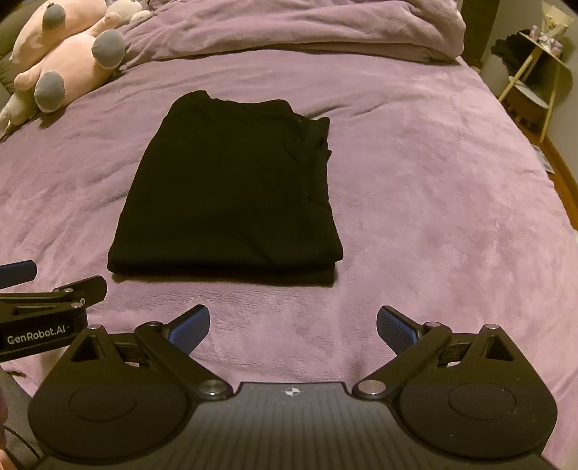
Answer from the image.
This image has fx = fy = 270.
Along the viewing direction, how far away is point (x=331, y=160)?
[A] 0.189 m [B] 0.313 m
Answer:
[B] 0.313 m
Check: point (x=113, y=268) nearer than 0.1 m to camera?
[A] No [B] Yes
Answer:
[A] No
